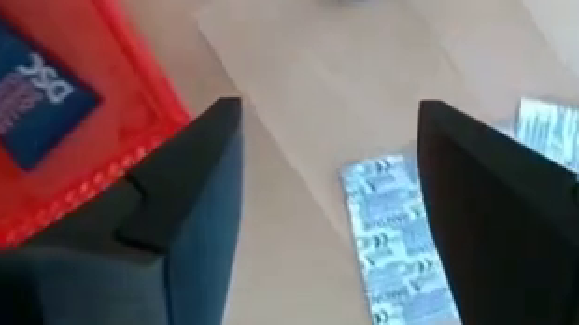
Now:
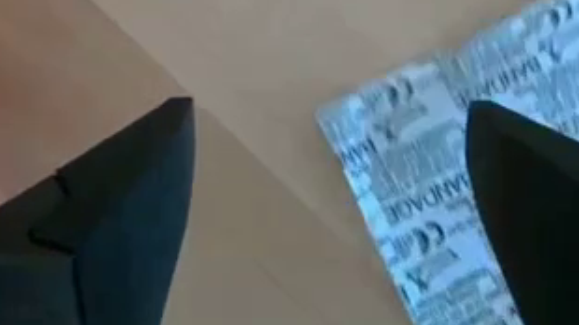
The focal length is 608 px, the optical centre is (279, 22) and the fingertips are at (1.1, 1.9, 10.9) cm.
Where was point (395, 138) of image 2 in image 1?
[375, 189]
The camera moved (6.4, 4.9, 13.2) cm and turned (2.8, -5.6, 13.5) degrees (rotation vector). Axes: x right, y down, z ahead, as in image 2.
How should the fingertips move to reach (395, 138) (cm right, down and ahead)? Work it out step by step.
In image 1: (375, 189)
Lens distortion: small
Corrected for the turn = (375, 189) rotated by (-2.8, 5.6, -13.5) degrees = (480, 190)
Disparity in x = 480 - 395 = 85 px
Pixels from centre = 480 - 279 = 201 px
Depth = (focal length * move right - pixels from centre * move ahead) / disparity = (608 * 6.4 - 201 * 13.2) / 85 = (3891.2 - 2653.2) / 85 = 1238 / 85 = 14.6 cm
Right of the camera = (x - centre x) * depth / focal length = (395 - 279) * 14.6 / 608 = 2.8 cm
Down from the camera = (y - centre y) * depth / focal length = (138 - 22) * 14.6 / 608 = 2.8 cm
Offset = (right, down, depth) - fingertips = (2.8, 2.8, 14.6) - (1.1, 1.9, 10.9) = (1.7, 0.9, 3.7) cm
If I closed now, would that point be between the fingertips? no
